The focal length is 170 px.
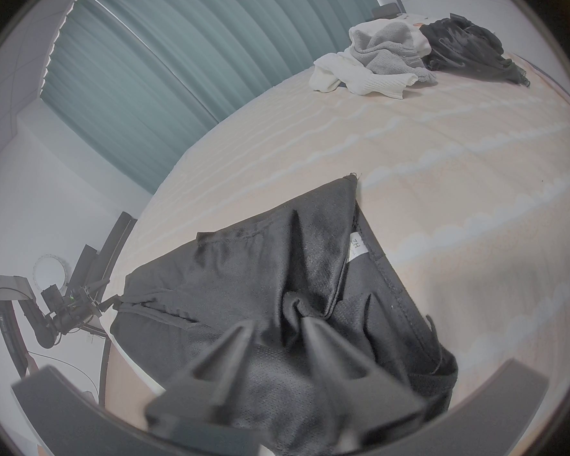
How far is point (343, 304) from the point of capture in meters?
0.104

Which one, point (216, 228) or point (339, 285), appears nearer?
point (339, 285)

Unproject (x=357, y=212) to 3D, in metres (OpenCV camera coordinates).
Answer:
(0.063, -0.014, 0.141)

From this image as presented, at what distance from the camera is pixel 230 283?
0.162 meters

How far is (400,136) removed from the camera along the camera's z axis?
15.8cm

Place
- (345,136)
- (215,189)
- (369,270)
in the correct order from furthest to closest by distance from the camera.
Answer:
(215,189) > (345,136) > (369,270)

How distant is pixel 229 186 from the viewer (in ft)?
0.997

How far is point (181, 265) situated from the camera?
22.8cm

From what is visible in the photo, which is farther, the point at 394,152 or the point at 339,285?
the point at 394,152

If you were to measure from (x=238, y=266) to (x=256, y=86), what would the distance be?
5.322ft

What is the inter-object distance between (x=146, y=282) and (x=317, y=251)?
0.367m

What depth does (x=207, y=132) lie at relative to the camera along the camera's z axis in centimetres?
149.2

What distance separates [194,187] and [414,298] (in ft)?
1.725

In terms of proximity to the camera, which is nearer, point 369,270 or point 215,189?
point 369,270

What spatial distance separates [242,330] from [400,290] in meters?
0.104

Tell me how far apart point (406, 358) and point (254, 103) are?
3.820 ft

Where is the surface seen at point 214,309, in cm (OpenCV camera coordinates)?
(-7.4, 8.6, 15.6)

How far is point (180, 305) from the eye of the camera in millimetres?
186

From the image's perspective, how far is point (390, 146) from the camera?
159mm

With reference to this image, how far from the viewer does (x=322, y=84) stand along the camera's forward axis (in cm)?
34.4

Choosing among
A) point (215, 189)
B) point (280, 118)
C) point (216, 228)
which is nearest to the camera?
point (216, 228)

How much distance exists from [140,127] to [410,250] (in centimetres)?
236.1

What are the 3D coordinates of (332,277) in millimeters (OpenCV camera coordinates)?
(35, 36, 118)
